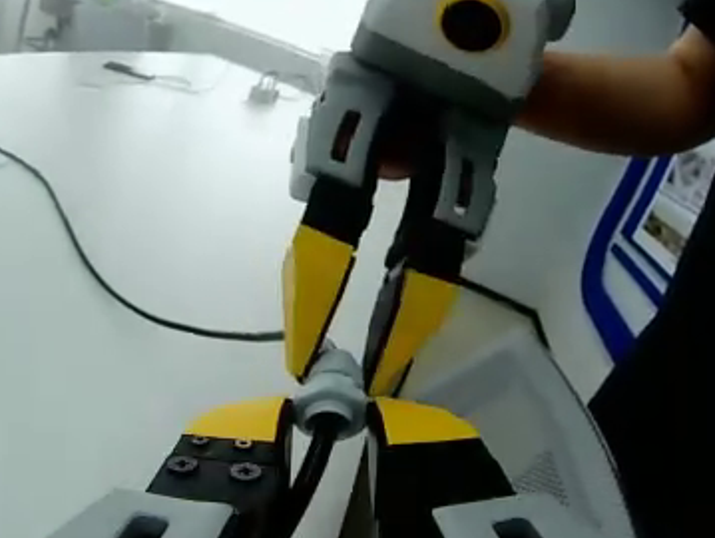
Question: How much distance separates the camera from the grey gland near [331, 387] (m)?
Answer: 0.11 metres

Question: What depth does the camera see point [544, 307] at (m)?
Answer: 2.56 metres

Question: Which is closest to the camera between point [170, 6] and point [626, 100]?
Answer: point [626, 100]

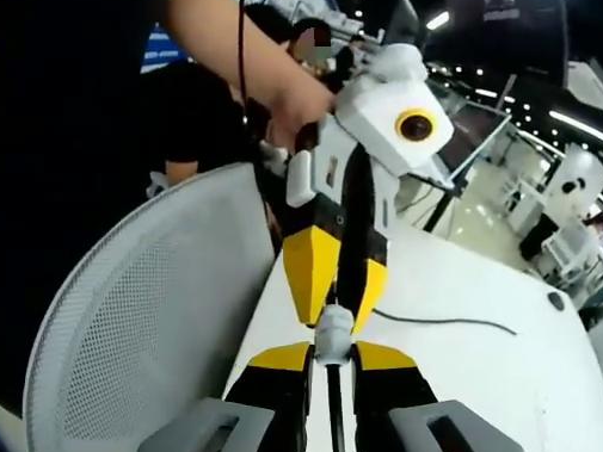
Question: How much distance separates the camera from point [454, 261] (m)?
Answer: 0.56 metres

Question: What depth does the camera see point [331, 137] at (m)?
Answer: 0.15 metres

Question: Which is closest to the camera between point [370, 144] and point [235, 311]?
Answer: point [370, 144]

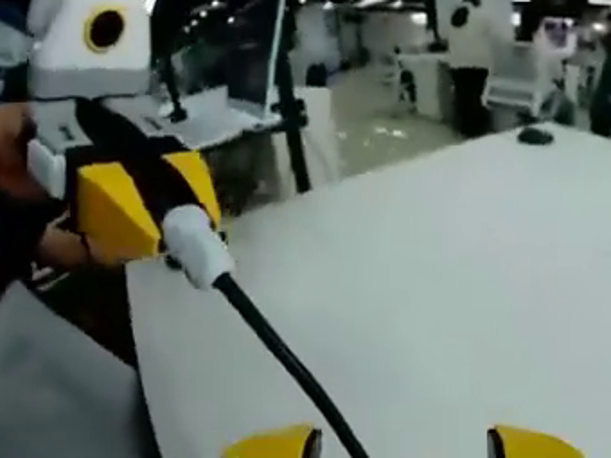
Question: How much distance separates the camera from the gland near [196, 246] (m)?
Answer: 0.14 metres

Question: What depth does the camera see point [511, 457] at (m)?
Answer: 0.07 metres

Question: Which is closest to the camera between point [148, 318] and point [426, 140]?
Answer: point [148, 318]

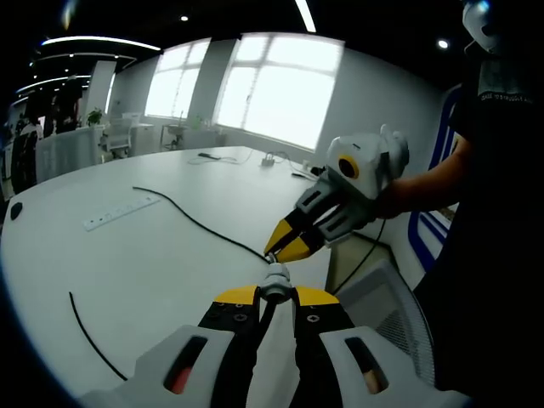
Question: How much distance separates the camera from the gland near [274, 286] (m)?
Answer: 0.11 metres

Question: What depth does the camera see point [224, 60] at (m)?
Answer: 2.31 metres

Question: Which is closest to the camera between point [273, 166] and point [181, 308]?
Answer: point [181, 308]

